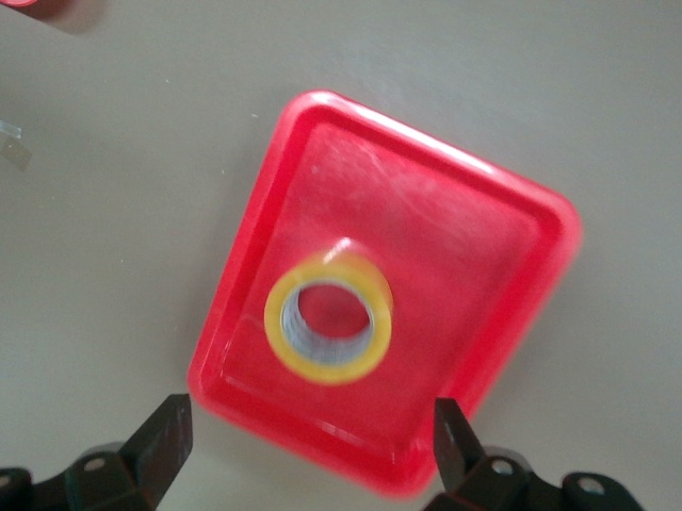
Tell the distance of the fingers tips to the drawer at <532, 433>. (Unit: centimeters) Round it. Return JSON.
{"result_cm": null}
